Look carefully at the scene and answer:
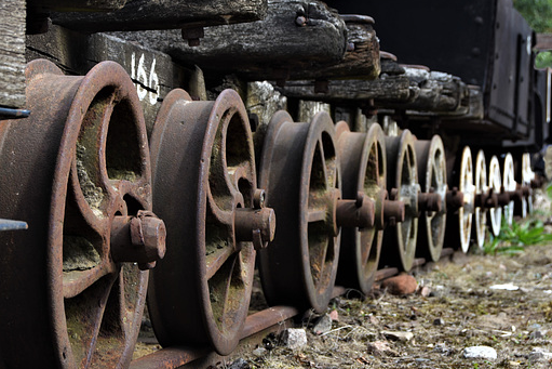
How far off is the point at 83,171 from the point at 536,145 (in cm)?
1008

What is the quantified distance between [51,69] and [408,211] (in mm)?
3718

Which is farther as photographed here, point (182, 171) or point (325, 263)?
point (325, 263)

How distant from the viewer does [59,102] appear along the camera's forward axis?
2088mm

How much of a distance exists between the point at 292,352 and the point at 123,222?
1.37 m

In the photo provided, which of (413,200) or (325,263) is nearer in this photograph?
(325,263)

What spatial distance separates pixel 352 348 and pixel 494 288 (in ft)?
7.51

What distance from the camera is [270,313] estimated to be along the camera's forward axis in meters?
3.69

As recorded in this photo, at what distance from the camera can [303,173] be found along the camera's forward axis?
3.73m

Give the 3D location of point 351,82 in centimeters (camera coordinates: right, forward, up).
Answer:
(42, 504, 56)

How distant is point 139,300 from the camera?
2.53 metres

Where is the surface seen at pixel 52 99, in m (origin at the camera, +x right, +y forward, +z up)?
(-0.52, 2.10, 0.20)

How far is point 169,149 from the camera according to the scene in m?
2.88

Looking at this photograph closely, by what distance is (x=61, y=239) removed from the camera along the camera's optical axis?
6.39ft

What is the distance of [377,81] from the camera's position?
509 cm

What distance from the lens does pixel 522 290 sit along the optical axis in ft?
18.3

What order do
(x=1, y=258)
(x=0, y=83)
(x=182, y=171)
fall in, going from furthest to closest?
(x=182, y=171) → (x=1, y=258) → (x=0, y=83)

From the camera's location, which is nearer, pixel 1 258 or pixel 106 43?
pixel 1 258

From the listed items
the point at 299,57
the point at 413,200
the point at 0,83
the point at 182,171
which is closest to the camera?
the point at 0,83

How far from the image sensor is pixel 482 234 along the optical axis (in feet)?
27.0

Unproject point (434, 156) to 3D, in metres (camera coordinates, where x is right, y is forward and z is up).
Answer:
(1.13, 6.43, 0.20)

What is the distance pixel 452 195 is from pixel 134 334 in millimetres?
4548

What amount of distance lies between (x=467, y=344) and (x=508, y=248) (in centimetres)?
445
